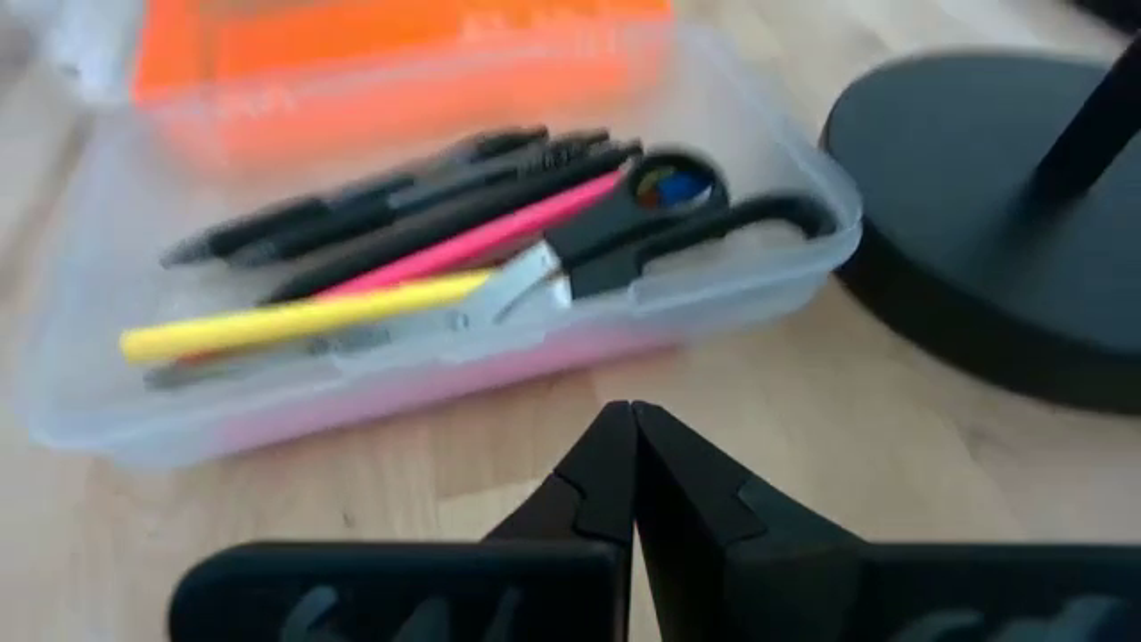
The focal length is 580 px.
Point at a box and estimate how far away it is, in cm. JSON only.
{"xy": [145, 198], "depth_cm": 22.0}
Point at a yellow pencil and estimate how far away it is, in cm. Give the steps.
Pixel: (298, 320)
Edges: (122, 349), (474, 289)
Apparent size = sqrt((474 - 122)**2 + (349 - 289)**2) = 357 px
Real size ~ 9.6 cm
Depth = focal length * real size / apparent size = 580 * 9.6 / 357 = 15.6 cm
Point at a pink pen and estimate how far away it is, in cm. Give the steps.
Pixel: (512, 229)
Edges: (356, 293), (614, 186)
Apparent size = sqrt((614 - 356)**2 + (293 - 186)**2) = 279 px
Real size ~ 8.9 cm
Depth = focal length * real size / apparent size = 580 * 8.9 / 279 = 18.5 cm
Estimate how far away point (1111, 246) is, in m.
0.17
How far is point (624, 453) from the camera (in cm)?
8.1
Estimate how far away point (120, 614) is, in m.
0.13
